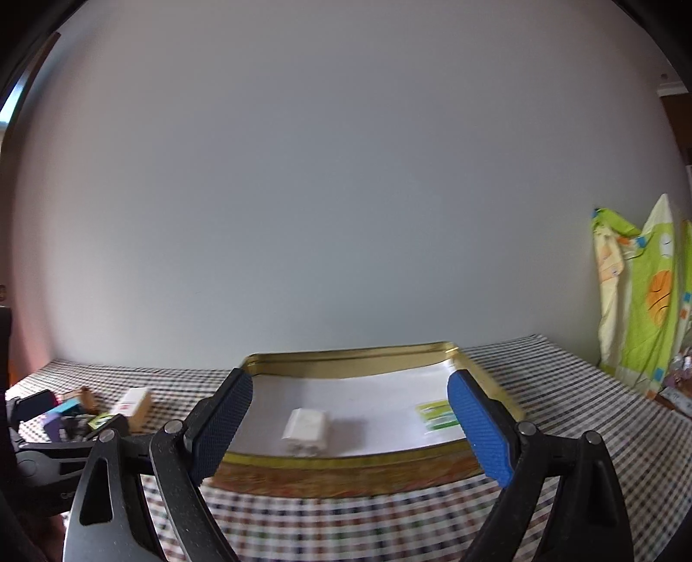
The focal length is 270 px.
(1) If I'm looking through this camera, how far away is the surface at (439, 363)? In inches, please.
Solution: 12.4 in
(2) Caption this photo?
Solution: Gripper facing a gold-rimmed tray on a checked cloth
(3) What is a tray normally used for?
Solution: Holding or carrying items
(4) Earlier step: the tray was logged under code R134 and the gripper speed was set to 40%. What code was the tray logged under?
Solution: R134
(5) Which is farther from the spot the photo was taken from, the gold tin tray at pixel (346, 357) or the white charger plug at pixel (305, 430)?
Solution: the gold tin tray
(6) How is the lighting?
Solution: Dim and soft indoor light
